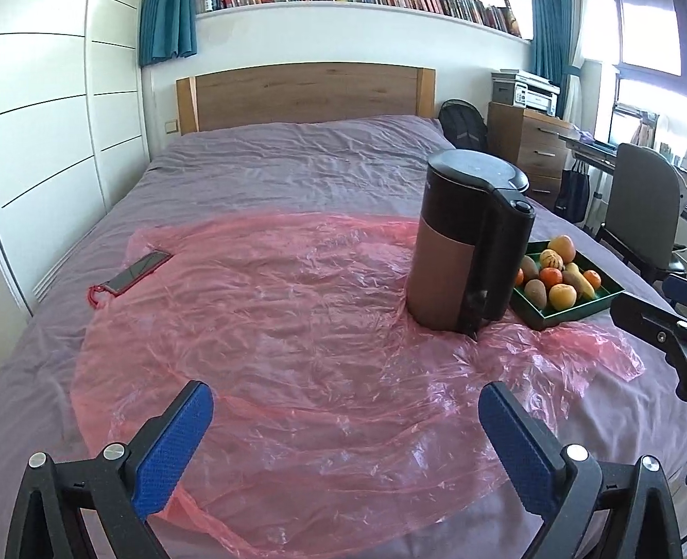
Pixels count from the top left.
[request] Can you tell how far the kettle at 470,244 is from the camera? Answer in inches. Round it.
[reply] 14
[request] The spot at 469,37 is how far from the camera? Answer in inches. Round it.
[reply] 60
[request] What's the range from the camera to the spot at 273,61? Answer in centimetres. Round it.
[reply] 151
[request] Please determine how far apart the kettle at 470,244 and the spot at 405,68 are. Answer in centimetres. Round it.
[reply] 177
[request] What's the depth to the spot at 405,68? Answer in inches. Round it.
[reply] 63
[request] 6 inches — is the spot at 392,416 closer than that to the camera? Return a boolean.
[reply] False
